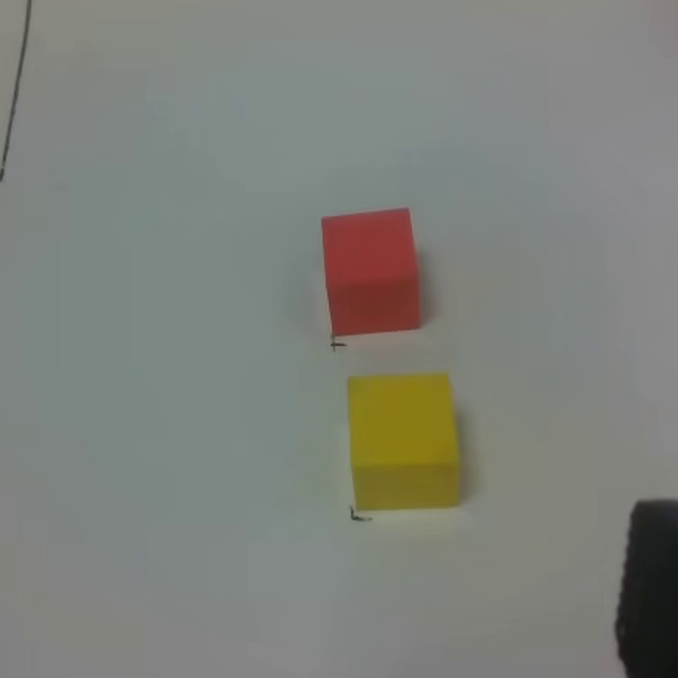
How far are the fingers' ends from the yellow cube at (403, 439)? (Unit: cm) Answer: 24.3 cm
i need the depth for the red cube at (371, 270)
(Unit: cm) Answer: 40.7 cm
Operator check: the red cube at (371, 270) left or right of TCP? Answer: right
